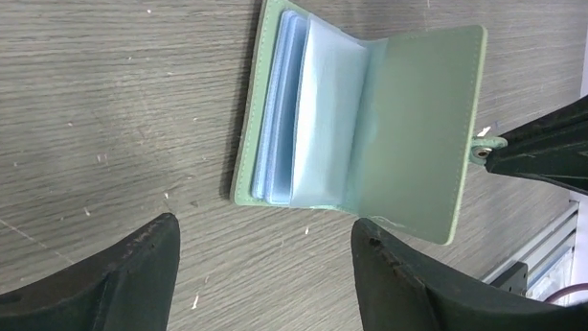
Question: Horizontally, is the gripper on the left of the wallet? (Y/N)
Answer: Y.

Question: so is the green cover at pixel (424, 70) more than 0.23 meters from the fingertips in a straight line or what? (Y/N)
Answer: N.

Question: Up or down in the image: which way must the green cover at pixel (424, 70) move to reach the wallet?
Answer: Down.

